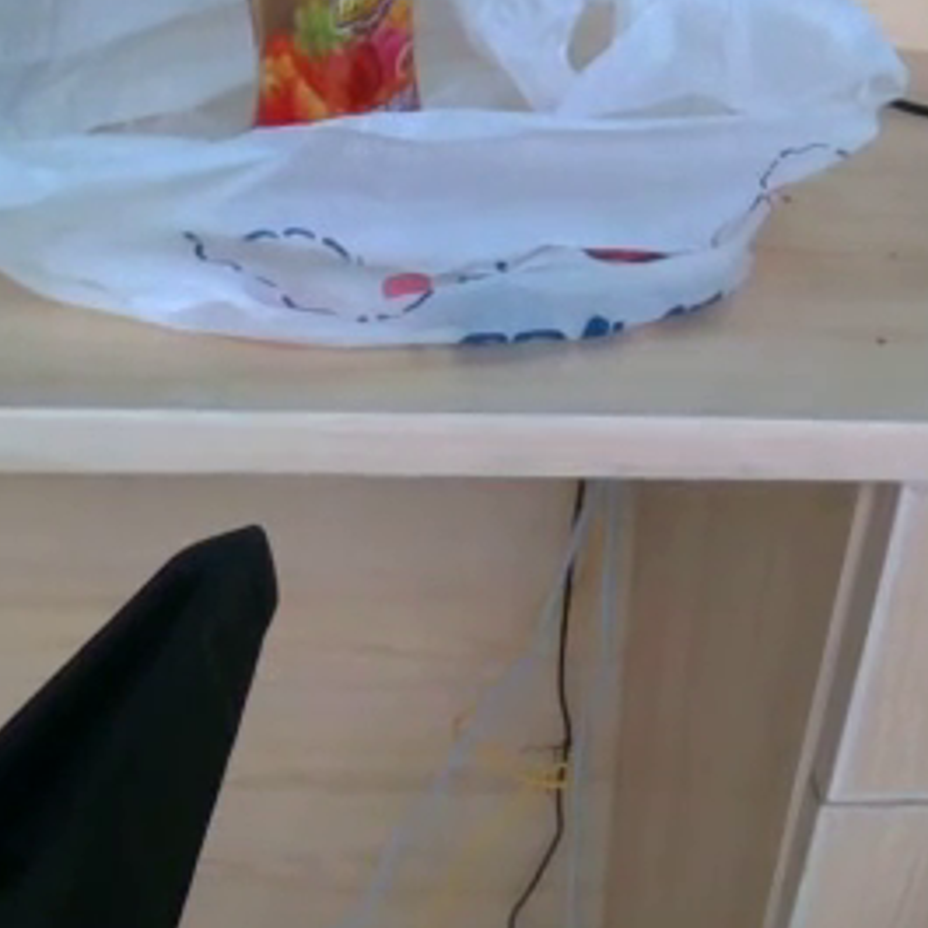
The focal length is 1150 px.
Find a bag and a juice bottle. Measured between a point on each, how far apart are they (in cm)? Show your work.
Bag: at (8, 96), depth ≈ 35.5 cm
Juice bottle: at (351, 57), depth ≈ 37.5 cm
Difference in the image plane ≈ 10.5 cm
Depth difference = 37.5 - 35.5 = 2.0 cm
Straight-line distance = sqrt(difference in the image plane^2 + depth difference^2) = sqrt(10.5^2 + 2.0^2) = 10.7 cm
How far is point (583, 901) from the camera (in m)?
1.086
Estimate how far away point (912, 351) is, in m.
0.339
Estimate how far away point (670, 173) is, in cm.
32.6
